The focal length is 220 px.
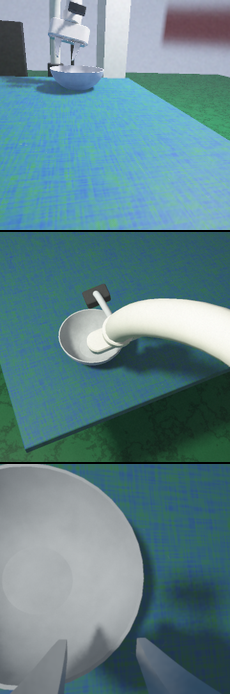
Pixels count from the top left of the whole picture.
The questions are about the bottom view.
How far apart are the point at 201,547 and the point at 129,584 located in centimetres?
14.7

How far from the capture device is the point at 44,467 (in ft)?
0.576

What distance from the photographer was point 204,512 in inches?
12.22

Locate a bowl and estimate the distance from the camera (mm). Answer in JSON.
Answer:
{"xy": [22, 573], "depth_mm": 214}

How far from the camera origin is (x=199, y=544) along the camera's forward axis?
30.0 cm

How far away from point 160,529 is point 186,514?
4.7 centimetres

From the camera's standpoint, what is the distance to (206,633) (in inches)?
11.10

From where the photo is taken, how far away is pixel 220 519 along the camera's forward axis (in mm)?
318

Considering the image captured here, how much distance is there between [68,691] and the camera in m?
0.216

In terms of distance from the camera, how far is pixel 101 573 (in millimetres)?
226

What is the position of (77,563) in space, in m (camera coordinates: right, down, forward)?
(-0.041, -0.017, 0.233)

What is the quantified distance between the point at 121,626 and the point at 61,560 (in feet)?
0.325

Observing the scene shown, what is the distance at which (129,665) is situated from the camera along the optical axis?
242 millimetres

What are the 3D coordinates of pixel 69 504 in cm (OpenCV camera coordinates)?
(-4.5, -7.4, 20.8)
